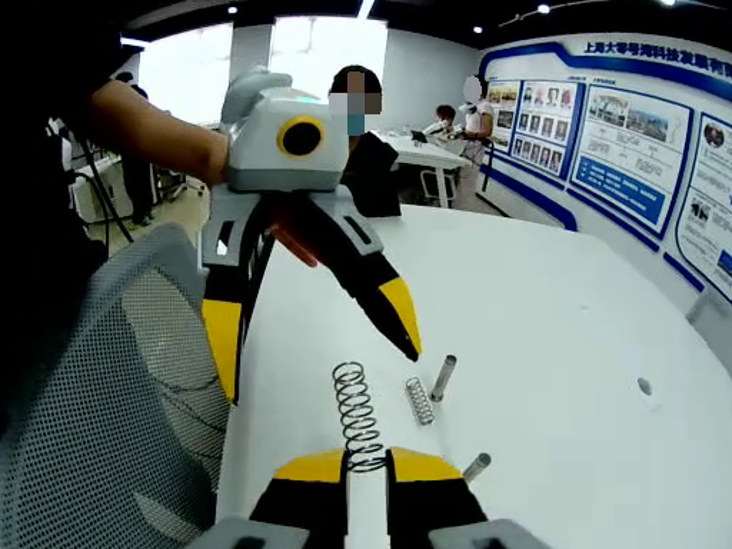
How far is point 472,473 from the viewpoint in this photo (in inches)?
7.20

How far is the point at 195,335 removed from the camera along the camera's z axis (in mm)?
292

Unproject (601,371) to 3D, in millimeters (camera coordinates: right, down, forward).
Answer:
(357, 134, 336)

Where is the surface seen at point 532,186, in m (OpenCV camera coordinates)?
(1.866, -1.044, 2.948)

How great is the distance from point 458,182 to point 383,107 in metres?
2.463

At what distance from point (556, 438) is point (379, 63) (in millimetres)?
4927

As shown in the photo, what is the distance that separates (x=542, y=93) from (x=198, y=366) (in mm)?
3808

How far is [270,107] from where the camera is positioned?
0.472 feet

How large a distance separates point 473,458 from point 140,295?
0.354 meters

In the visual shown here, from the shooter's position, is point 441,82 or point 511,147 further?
point 441,82

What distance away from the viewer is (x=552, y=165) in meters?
2.562

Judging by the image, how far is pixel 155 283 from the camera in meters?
0.250

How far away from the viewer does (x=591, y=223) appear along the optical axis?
2.100 metres

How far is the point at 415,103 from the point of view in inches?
162.94

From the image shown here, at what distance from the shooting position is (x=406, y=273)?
0.507 m

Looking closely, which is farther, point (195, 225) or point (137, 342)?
point (195, 225)

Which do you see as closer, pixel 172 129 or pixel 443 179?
pixel 172 129

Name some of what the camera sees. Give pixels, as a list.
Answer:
- held spring (359,415)
- grey mesh chair (93,428)
